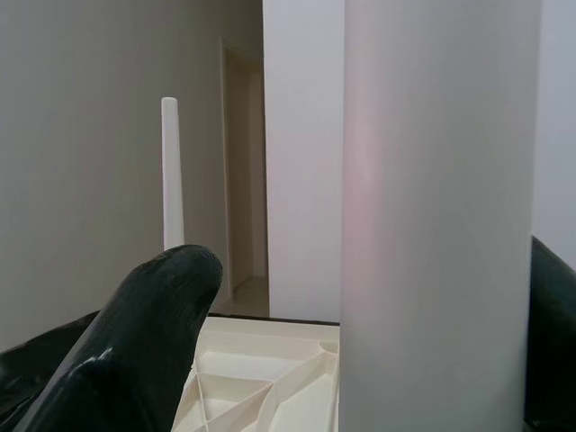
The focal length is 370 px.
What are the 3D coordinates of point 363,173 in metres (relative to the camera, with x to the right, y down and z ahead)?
(0.015, -0.008, 0.072)

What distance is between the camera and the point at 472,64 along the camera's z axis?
0.199 feet

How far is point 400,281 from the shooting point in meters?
0.07

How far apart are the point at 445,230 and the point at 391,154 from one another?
17 mm

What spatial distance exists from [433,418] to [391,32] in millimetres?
70

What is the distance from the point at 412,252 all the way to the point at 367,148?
0.02 m

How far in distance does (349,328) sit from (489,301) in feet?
0.09

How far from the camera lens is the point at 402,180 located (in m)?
0.07

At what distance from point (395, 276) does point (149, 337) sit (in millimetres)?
45

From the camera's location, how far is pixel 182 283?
7.4 cm

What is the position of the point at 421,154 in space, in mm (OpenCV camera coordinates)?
(23, -10, 64)

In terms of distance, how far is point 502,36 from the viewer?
0.06 meters

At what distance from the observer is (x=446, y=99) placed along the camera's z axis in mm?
61

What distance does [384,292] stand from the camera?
6.9 centimetres

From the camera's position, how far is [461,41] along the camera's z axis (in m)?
0.06

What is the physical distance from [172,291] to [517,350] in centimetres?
6.3

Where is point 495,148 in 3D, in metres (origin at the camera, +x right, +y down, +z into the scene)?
(0.035, -0.011, 0.062)

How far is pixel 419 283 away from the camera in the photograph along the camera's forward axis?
66 millimetres
